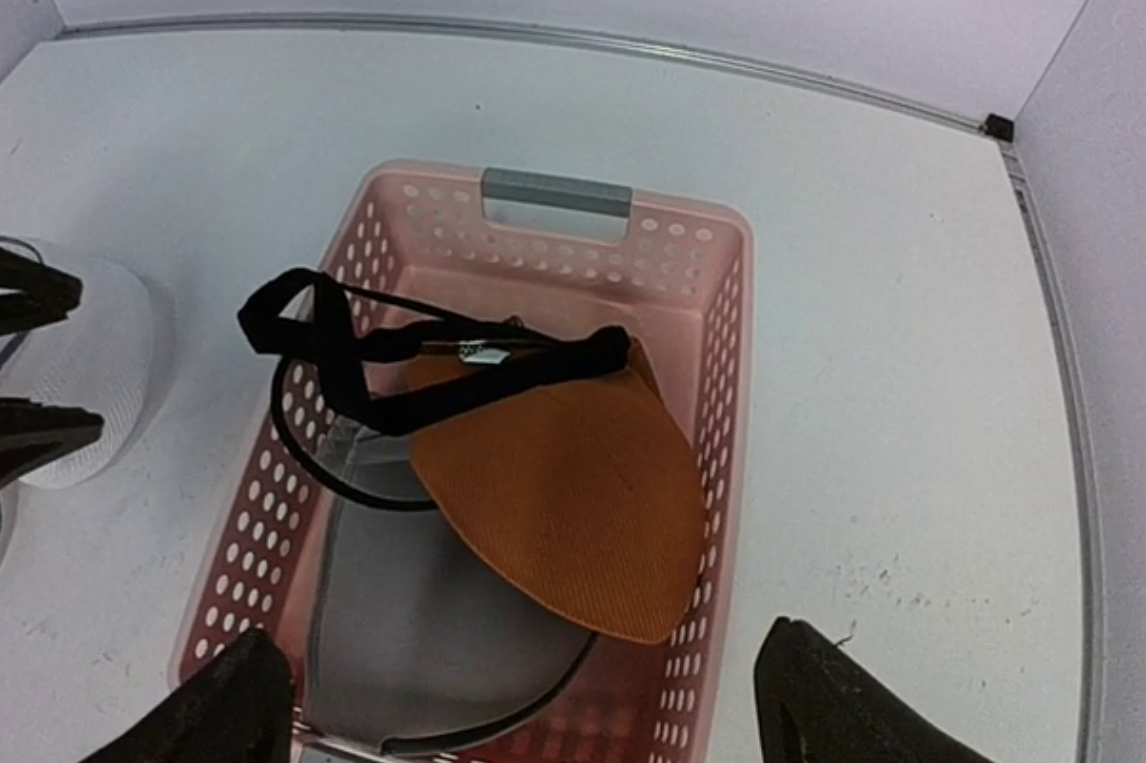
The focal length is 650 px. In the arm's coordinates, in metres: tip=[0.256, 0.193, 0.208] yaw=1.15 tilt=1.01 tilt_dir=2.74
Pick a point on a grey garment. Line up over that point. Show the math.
Grey garment: pixel (433, 655)
Going straight down, the gripper lands at: (540, 688)
Offset right in the picture ≈ -0.042 m
Offset up in the picture ≈ 0.013 m
Picture right, in the arm's axes = (cos(yaw), sin(yaw)) = (cos(1.15), sin(1.15)) = (0.408, 0.913)
Picture up, in the arm's axes = (-sin(yaw), cos(yaw)) = (-0.913, 0.408)
Move = offset right × picture right + offset up × picture up = -0.042 × (0.408, 0.913) + 0.013 × (-0.913, 0.408) = (-0.029, -0.033) m
New position = tip + move = (0.256, 0.193) + (-0.029, -0.033) = (0.227, 0.160) m
Distance to move = √((-0.029)² + (-0.033)²) = 0.044 m
Lined up before moving (within 0.02 m)? 0.044 ≥ 0.02, so no
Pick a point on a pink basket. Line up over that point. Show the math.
Pink basket: pixel (627, 727)
Going straight down, the gripper lands at: (540, 688)
Offset right in the picture ≈ 0.040 m
Offset up in the picture ≈ -0.021 m
Picture right, in the arm's axes = (cos(yaw), sin(yaw)) = (cos(1.15), sin(1.15)) = (0.408, 0.913)
Picture up, in the arm's axes = (-sin(yaw), cos(yaw)) = (-0.913, 0.408)
Move = offset right × picture right + offset up × picture up = 0.040 × (0.408, 0.913) + (-0.021) × (-0.913, 0.408) = (0.035, 0.028) m
New position = tip + move = (0.256, 0.193) + (0.035, 0.028) = (0.291, 0.221) m
Distance to move = √(0.035² + 0.028²) = 0.045 m
Lined up before moving (within 0.02 m)? 0.045 ≥ 0.02, so no
